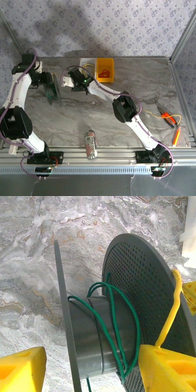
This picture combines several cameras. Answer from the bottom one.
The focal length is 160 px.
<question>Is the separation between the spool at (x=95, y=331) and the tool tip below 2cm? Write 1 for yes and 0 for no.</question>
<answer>0</answer>
